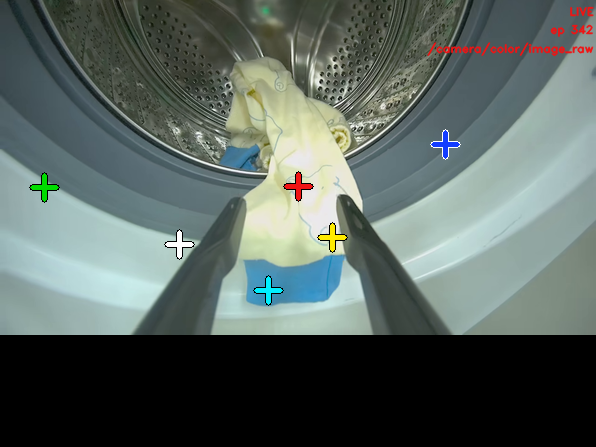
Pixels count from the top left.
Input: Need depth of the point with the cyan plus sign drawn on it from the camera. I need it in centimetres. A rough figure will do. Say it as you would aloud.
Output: sixteen centimetres
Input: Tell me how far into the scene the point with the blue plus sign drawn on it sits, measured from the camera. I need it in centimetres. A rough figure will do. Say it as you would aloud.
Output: fifteen centimetres
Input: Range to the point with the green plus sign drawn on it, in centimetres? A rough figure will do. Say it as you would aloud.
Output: thirteen centimetres
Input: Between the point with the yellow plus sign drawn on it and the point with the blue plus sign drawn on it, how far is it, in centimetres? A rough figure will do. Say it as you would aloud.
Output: ten centimetres
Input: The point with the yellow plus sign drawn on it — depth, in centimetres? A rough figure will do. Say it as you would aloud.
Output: fifteen centimetres
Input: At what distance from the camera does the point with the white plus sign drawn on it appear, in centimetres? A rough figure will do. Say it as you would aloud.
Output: seventeen centimetres
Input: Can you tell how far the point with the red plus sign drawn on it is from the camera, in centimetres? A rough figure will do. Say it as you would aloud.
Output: sixteen centimetres
